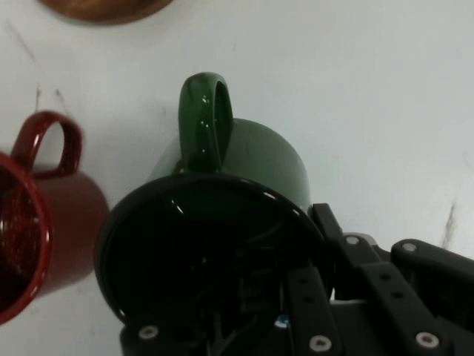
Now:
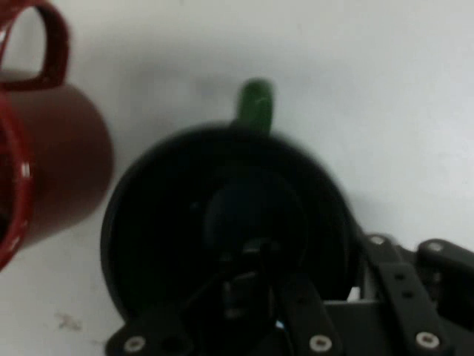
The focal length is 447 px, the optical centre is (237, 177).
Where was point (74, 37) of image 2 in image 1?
[85, 138]
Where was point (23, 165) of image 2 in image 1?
[46, 232]
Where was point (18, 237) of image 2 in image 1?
[36, 286]
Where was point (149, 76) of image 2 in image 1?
[139, 167]
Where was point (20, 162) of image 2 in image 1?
[44, 231]
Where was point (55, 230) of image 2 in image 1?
[64, 282]
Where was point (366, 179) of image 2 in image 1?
hidden
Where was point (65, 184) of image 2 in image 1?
[73, 247]
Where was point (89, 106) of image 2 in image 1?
[94, 189]
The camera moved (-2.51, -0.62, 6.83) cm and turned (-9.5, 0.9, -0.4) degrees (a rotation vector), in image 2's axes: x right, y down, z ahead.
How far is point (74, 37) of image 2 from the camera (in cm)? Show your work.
Same point in image 1: (85, 138)
Lens distortion: small
Corrected for the turn = (85, 138) rotated by (9.5, -0.9, 0.4) degrees = (73, 60)
Shift in y = 60 - 37 = 23 px
Pixels from centre = 60 - 177 = -117 px
Depth = (focal length * move down - pixels from centre * move ahead) / shift = (447 * (-0.62) - (-117) * 6.83) / 23 = (-277.14 - (-799.11)) / 23 = 521.97 / 23 = 22.7 cm
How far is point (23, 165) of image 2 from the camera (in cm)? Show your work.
Same point in image 1: (46, 232)
Lens distortion: small
Corrected for the turn = (46, 232) rotated by (9.5, -0.9, 0.4) degrees = (39, 156)
Shift in x = 39 - 23 = 16 px
Pixels from centre = 39 - 237 = -198 px
Depth = (focal length * move right - pixels from centre * move ahead) / shift = (447 * (-2.51) - (-198) * 6.83) / 16 = (-1121.97 - (-1352.34)) / 16 = 230.37 / 16 = 14.4 cm
